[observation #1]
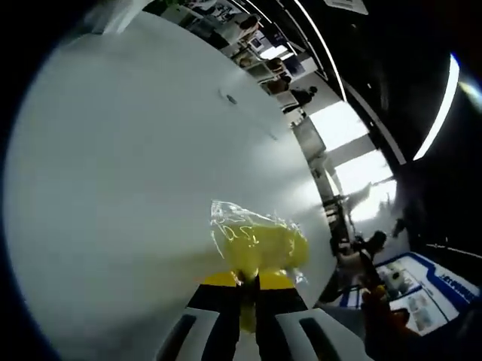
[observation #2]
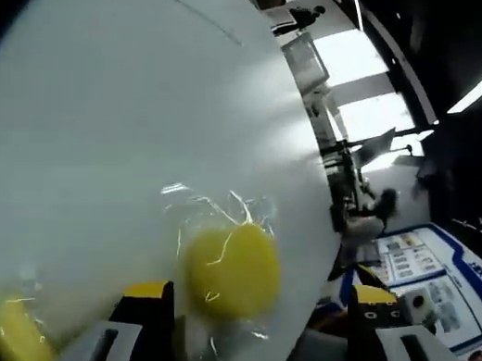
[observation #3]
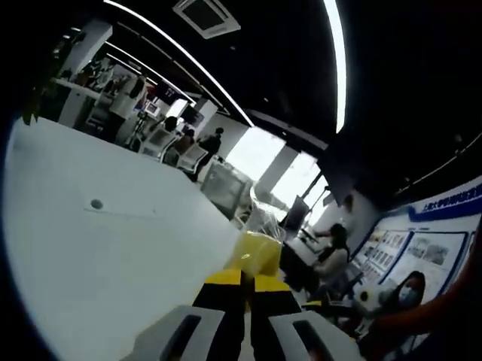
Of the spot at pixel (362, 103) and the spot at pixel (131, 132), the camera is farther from the spot at pixel (131, 132).
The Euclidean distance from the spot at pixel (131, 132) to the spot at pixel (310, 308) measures 314 centimeters.
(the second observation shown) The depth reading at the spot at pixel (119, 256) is 10 centimeters.
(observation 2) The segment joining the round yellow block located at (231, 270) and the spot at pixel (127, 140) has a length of 12 centimeters.
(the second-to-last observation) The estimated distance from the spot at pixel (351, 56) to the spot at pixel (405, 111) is 178 centimeters.
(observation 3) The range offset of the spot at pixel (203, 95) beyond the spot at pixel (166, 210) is 446 centimeters.
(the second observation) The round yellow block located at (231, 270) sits 12 centimeters from the camera.
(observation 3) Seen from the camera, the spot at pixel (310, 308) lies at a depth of 29 centimeters.
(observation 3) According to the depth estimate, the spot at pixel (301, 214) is 100 centimeters from the camera.
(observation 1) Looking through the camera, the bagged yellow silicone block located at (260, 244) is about 11 centimeters away.
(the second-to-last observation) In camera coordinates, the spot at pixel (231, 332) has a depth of 14 centimeters.
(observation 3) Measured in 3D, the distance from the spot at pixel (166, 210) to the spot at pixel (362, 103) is 265 centimeters.
